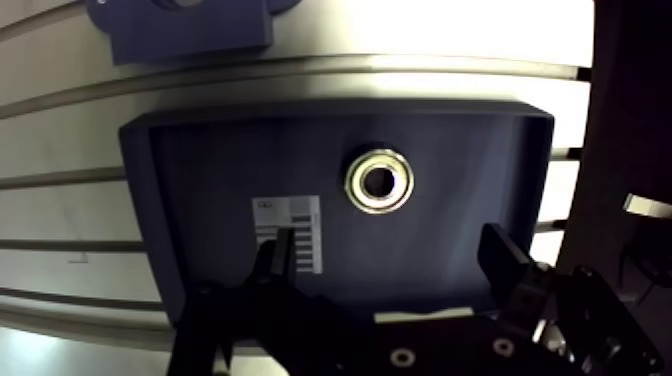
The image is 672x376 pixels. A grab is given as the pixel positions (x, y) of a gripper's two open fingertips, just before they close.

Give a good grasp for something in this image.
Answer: [[327, 198], [424, 154]]

